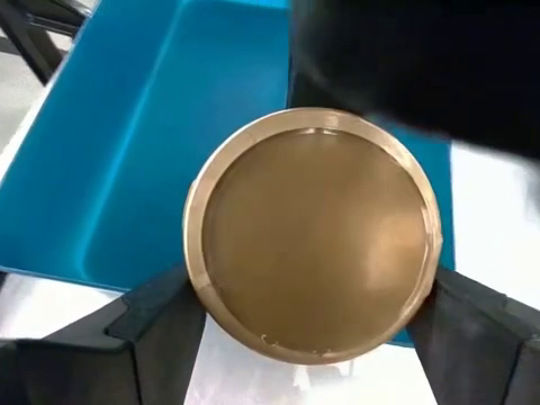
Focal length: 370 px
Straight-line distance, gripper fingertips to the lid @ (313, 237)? 25 millimeters.
